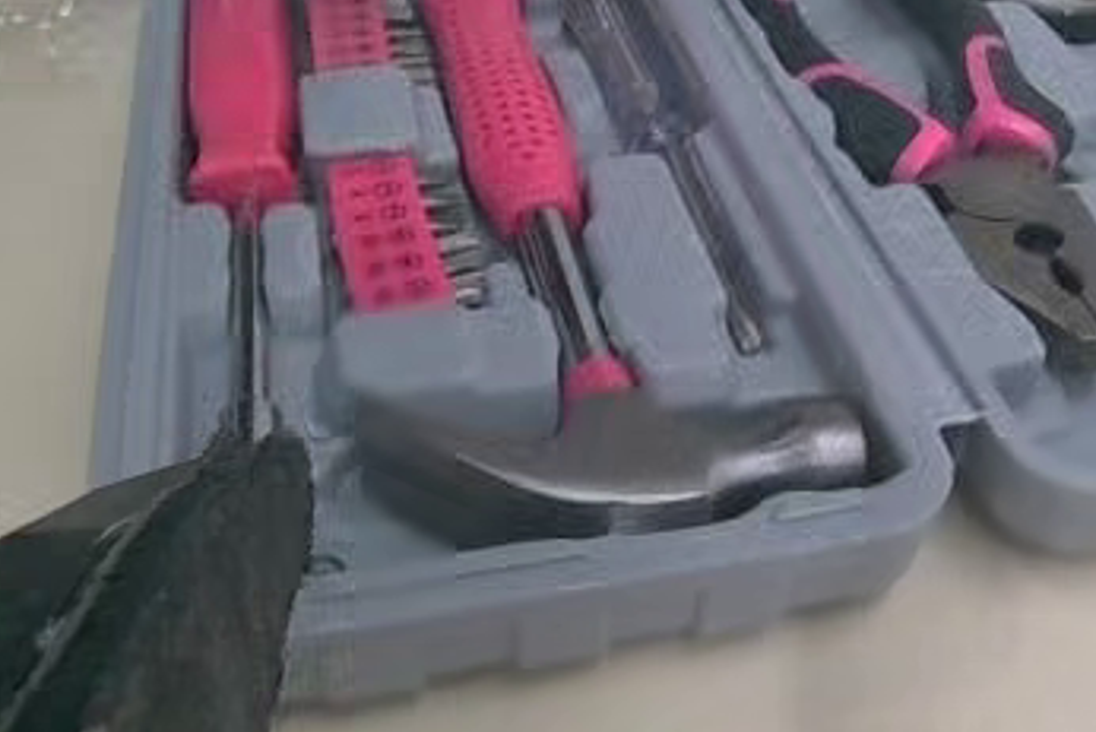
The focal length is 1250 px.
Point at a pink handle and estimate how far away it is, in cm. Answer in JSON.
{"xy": [514, 137], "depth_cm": 24.1}
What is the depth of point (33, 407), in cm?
20.5
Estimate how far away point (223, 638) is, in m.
0.080
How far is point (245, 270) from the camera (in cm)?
21.3
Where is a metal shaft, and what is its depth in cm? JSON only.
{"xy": [635, 64], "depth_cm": 27.1}
